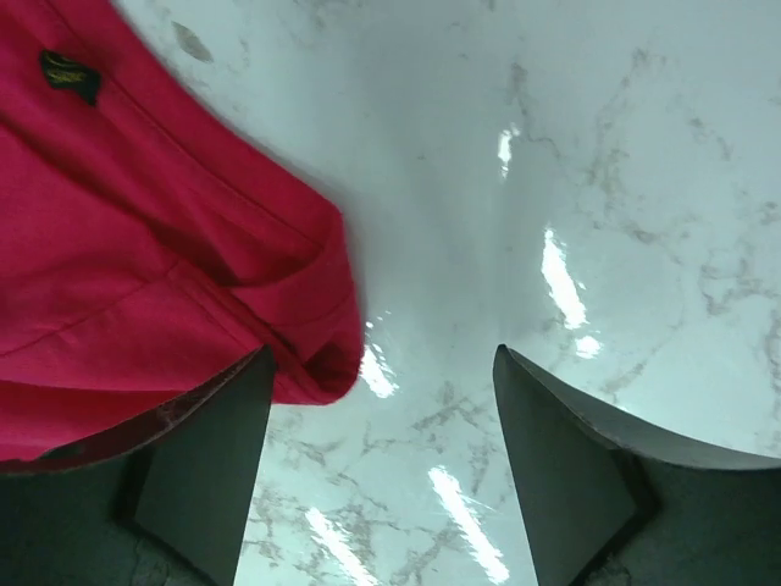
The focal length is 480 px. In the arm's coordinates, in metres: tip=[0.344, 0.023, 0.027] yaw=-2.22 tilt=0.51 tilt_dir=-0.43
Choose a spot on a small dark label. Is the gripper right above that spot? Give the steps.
Small dark label: at (66, 73)
Spot straight below the gripper: (388, 336)
Error right in the image ≈ -0.089 m
Error up in the image ≈ 0.083 m
Image right, in the arm's axes = (cos(yaw), sin(yaw)) = (cos(-2.22), sin(-2.22)) = (-0.605, -0.797)
Image up, in the arm's axes = (-sin(yaw), cos(yaw)) = (0.797, -0.605)
Move = error right × image right + error up × image up = -0.089 × (-0.605, -0.797) + 0.083 × (0.797, -0.605) = (0.120, 0.021) m
New position = tip + move = (0.344, 0.023) + (0.120, 0.021) = (0.464, 0.044) m
Distance to move = √(0.120² + 0.021²) = 0.122 m
Lined up (within 0.02 m)? 0.122 ≥ 0.02, so no
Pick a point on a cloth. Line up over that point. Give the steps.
Cloth: at (166, 253)
Spot straight below the gripper: (388, 336)
Error right in the image ≈ -0.071 m
Error up in the image ≈ 0.030 m
Image right, in the arm's axes = (cos(yaw), sin(yaw)) = (cos(-2.22), sin(-2.22)) = (-0.605, -0.797)
Image up, in the arm's axes = (-sin(yaw), cos(yaw)) = (0.797, -0.605)
Move = error right × image right + error up × image up = -0.071 × (-0.605, -0.797) + 0.030 × (0.797, -0.605) = (0.067, 0.038) m
New position = tip + move = (0.344, 0.023) + (0.067, 0.038) = (0.411, 0.061) m
Distance to move = √(0.067² + 0.038²) = 0.077 m
Lined up before moving (within 0.02 m)? 0.077 ≥ 0.02, so no
